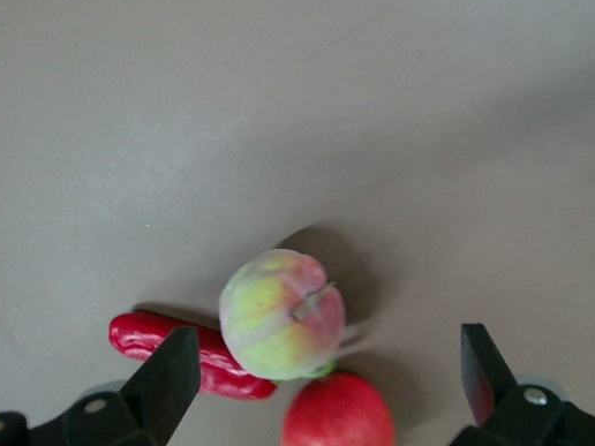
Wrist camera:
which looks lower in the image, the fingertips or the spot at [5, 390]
the spot at [5, 390]
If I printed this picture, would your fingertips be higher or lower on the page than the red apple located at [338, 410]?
higher
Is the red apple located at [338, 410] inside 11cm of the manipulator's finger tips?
nope
